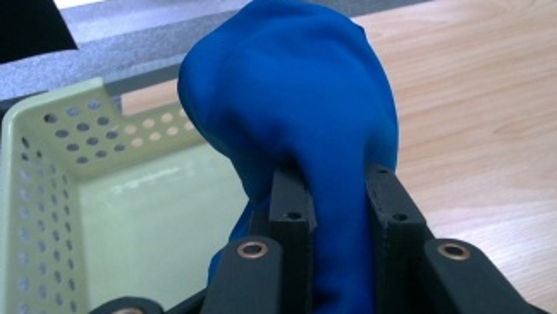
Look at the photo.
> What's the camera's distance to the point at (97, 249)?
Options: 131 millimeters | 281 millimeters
281 millimeters
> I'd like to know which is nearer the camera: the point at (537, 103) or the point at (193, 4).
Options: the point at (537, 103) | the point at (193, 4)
the point at (537, 103)
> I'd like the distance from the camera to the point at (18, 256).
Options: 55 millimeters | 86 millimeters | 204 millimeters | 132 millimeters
204 millimeters
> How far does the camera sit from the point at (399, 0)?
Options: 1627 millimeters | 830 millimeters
1627 millimeters
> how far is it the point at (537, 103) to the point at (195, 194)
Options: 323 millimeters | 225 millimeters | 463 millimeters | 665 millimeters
323 millimeters
